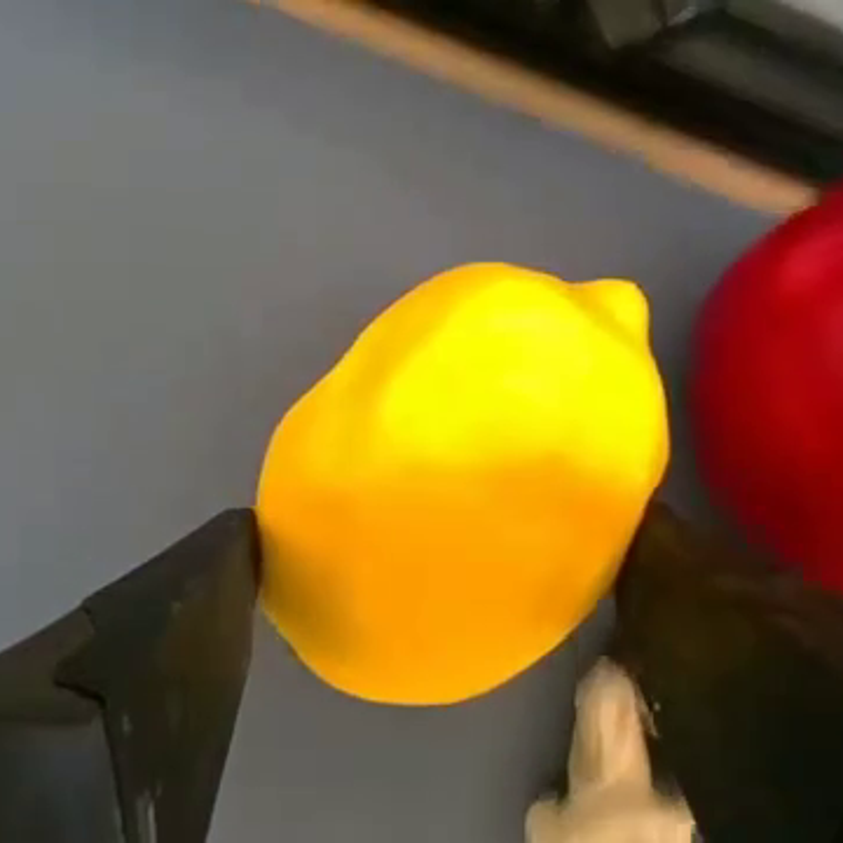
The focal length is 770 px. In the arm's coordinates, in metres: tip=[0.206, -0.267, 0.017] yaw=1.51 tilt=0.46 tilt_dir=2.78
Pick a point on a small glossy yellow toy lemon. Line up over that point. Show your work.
Small glossy yellow toy lemon: at (460, 478)
Spot straight below the gripper: (425, 549)
Error right in the picture ≈ 0.000 m
Error up in the picture ≈ 0.010 m
Picture right, in the arm's axes = (cos(yaw), sin(yaw)) = (cos(1.51), sin(1.51)) = (0.061, 0.998)
Picture up, in the arm's axes = (-sin(yaw), cos(yaw)) = (-0.998, 0.061)
Move = error right · picture right + error up · picture up = 0.000 · (0.061, 0.998) + 0.010 · (-0.998, 0.061) = (-0.010, 0.001) m
Target = tip + move = (0.206, -0.267) + (-0.010, 0.001) = (0.196, -0.266) m
Distance to move = √((-0.010)² + 0.001²) = 0.010 m
Lined up already (within 0.02 m)? 0.010 < 0.02, so yes
